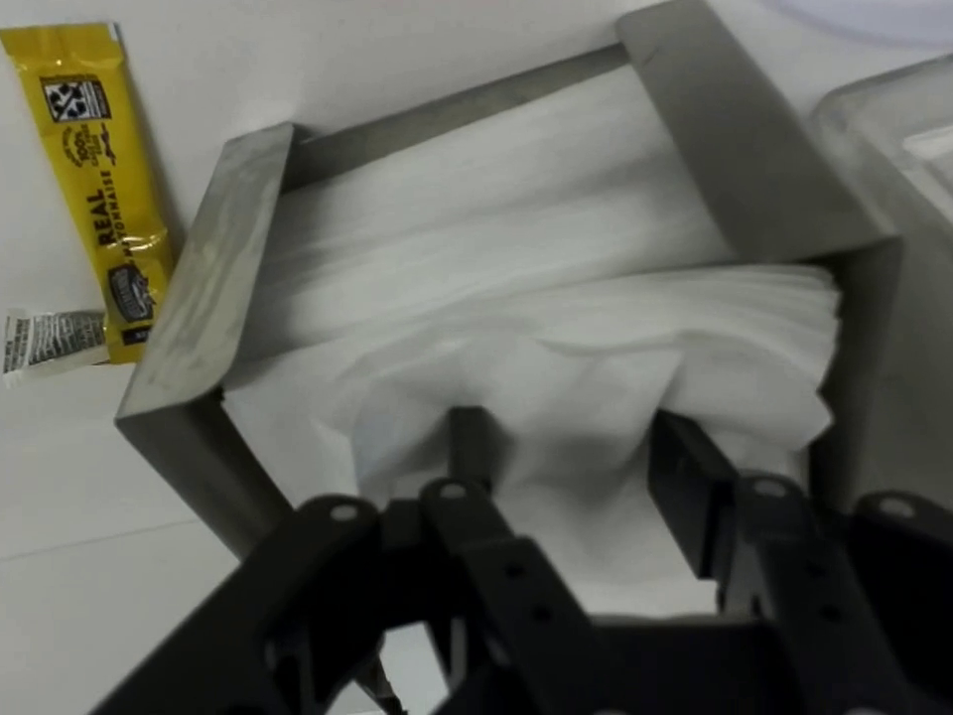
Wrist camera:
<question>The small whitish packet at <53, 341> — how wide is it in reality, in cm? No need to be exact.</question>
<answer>3cm or so.</answer>
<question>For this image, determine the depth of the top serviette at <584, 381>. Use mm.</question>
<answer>It's 147mm away.</answer>
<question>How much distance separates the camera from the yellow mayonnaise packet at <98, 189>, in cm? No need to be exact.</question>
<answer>It's about 22cm away.</answer>
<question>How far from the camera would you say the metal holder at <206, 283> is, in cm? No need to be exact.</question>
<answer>The camera is 16cm from the metal holder at <206, 283>.</answer>
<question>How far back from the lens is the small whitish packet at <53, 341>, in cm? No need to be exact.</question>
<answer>24cm from the camera.</answer>
